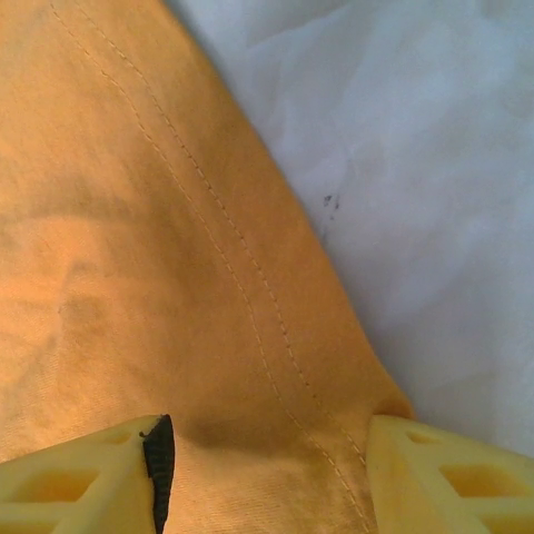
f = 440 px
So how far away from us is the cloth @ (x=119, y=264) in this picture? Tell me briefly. Maybe 0.11 meters.
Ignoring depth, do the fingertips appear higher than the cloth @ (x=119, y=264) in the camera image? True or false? False.
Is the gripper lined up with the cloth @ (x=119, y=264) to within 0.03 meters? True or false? false
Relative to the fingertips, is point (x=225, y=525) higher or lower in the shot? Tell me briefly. In the shot, point (x=225, y=525) appears lower than the fingertips.
